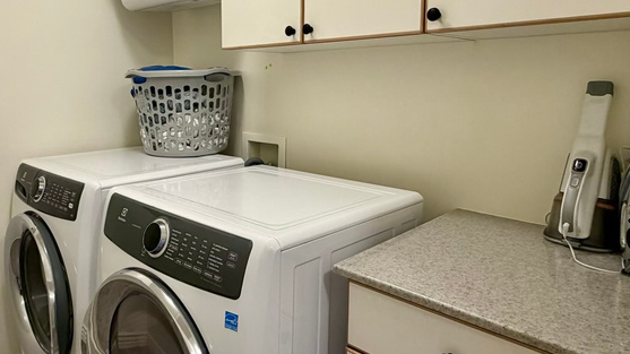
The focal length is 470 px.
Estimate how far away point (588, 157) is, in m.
1.040
